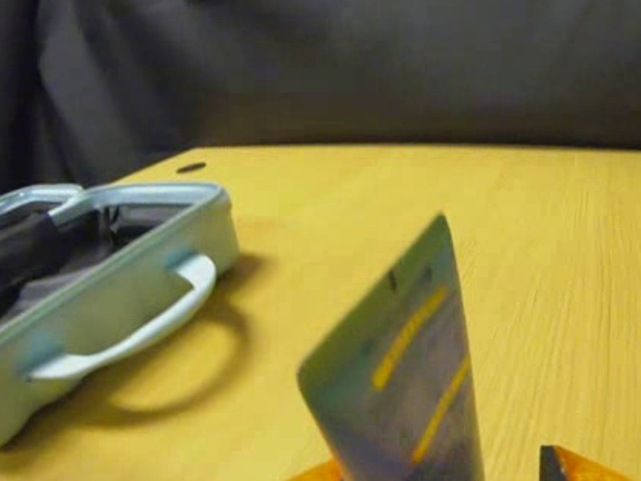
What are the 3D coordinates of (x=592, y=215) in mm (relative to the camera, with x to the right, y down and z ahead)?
(260, -29, 421)

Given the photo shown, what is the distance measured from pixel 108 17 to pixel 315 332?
81.2 centimetres

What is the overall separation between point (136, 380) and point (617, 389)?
0.31 m

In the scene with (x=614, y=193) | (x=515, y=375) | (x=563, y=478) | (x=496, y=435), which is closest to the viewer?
(x=563, y=478)

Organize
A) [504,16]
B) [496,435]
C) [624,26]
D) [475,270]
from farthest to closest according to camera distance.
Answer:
[504,16] > [624,26] > [475,270] > [496,435]

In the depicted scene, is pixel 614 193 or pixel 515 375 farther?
pixel 614 193

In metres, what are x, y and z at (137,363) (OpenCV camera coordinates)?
(-0.139, 0.099, 0.338)

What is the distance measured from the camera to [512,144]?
66.3cm

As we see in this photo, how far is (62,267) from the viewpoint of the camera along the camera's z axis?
494mm

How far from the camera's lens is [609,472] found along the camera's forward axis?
0.348ft

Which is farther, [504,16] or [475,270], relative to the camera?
[504,16]

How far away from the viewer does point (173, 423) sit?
27.5cm

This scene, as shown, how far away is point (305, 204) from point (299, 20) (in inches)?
15.11

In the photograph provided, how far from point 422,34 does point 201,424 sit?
63.2 cm

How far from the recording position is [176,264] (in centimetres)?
37.5

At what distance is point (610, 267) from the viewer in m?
0.34

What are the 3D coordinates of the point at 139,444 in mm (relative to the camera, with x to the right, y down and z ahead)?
(-117, 135, 261)

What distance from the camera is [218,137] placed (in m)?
0.89

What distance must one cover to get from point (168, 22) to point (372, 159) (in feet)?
1.58

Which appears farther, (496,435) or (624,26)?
(624,26)

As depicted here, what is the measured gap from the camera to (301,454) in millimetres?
238

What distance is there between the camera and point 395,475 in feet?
0.33

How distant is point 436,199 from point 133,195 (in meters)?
0.33
